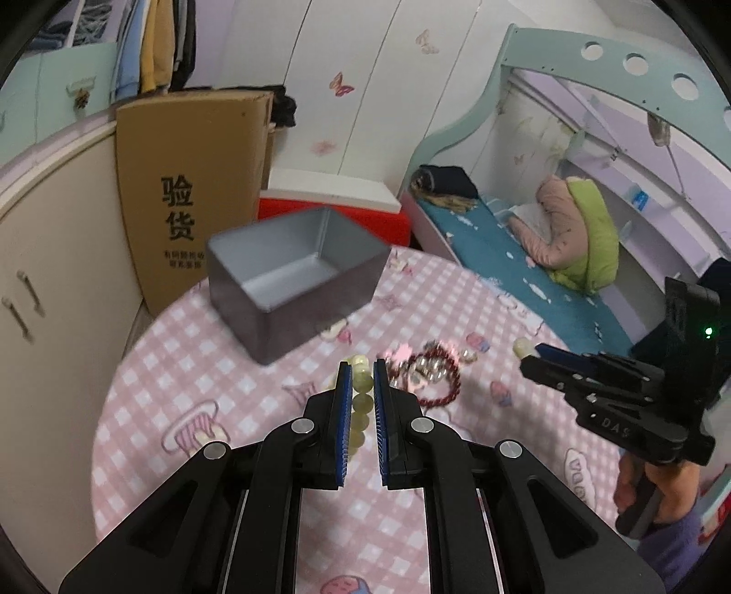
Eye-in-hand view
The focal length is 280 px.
Please tell me the depth of point (163, 387) as seen from the camera.
a: 30cm
b: 52cm
c: 90cm
d: 17cm
d
Tell me the distance between the camera and point (551, 275).
a: 124cm
b: 233cm
a
From where this photo was taken, how far away is point (440, 191)?
a: 73cm
b: 132cm
b
